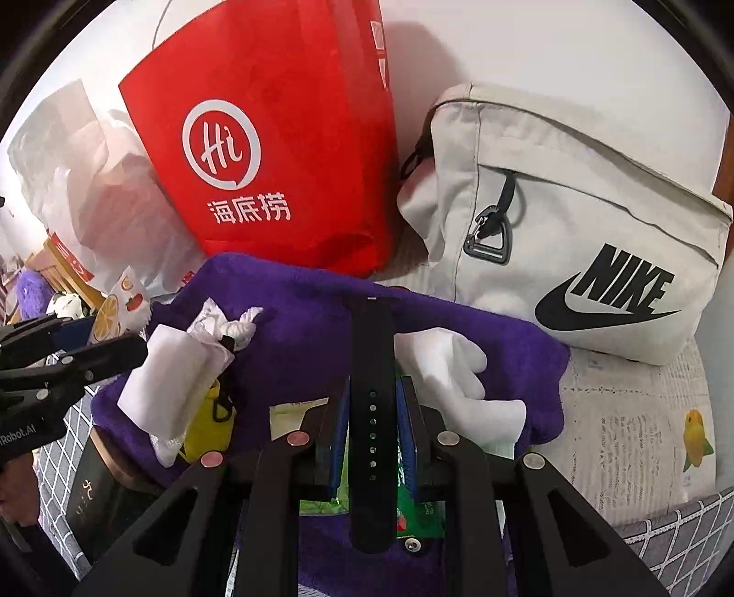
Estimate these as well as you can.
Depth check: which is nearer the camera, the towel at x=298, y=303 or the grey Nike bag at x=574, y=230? The grey Nike bag
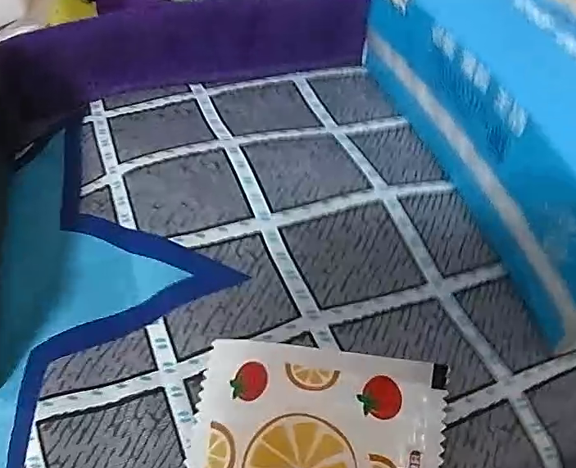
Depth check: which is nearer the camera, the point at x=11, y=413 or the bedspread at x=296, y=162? The point at x=11, y=413
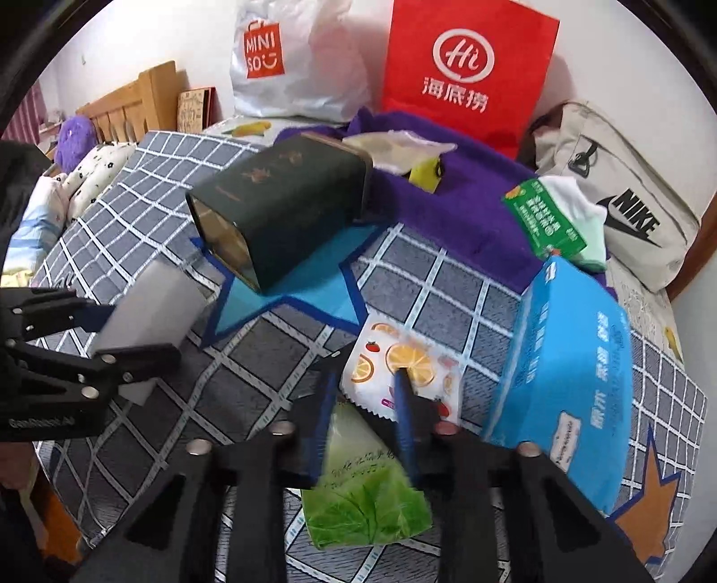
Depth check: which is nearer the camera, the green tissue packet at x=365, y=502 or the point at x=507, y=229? The green tissue packet at x=365, y=502
